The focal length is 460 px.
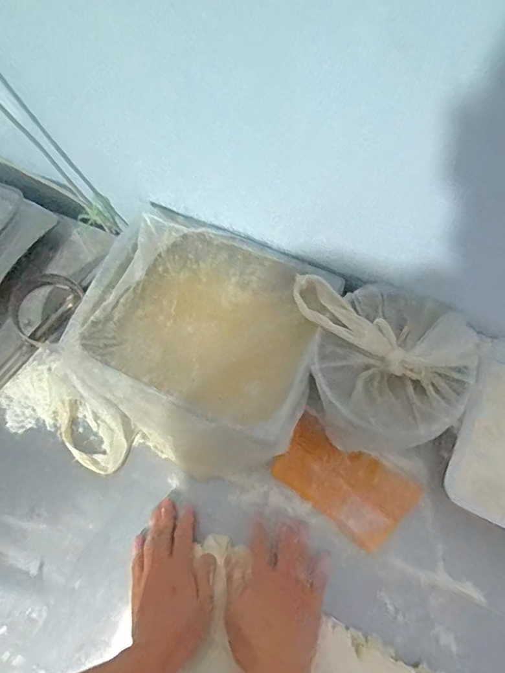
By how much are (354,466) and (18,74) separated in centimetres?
68.8

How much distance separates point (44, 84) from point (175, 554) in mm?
638

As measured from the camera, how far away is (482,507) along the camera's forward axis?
0.559m

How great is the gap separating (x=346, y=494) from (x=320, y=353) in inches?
7.59

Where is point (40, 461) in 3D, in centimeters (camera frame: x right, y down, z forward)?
(-29.5, 17.4, 63.8)

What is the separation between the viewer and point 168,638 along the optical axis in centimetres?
47.5

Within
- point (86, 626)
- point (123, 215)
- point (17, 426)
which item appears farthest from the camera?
point (123, 215)

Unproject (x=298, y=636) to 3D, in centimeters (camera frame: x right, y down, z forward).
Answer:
(4.8, 31.4, 48.0)

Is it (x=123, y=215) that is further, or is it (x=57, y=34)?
(x=123, y=215)

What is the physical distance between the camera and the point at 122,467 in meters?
0.635

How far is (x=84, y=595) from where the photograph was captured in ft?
1.893

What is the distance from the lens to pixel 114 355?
1.992 ft

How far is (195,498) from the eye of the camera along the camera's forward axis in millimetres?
608

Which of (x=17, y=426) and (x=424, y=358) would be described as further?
(x=17, y=426)

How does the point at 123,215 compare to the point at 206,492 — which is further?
the point at 123,215

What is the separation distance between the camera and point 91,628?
0.566m

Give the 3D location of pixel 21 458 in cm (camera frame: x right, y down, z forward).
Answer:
(-32.4, 17.1, 64.3)

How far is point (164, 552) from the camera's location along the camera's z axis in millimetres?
543

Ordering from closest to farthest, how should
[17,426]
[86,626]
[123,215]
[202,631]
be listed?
[202,631], [86,626], [17,426], [123,215]

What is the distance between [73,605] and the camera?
57.2cm

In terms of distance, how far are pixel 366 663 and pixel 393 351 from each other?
35.8 cm

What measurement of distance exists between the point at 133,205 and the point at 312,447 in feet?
1.605

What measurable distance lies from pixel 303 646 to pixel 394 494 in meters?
0.219
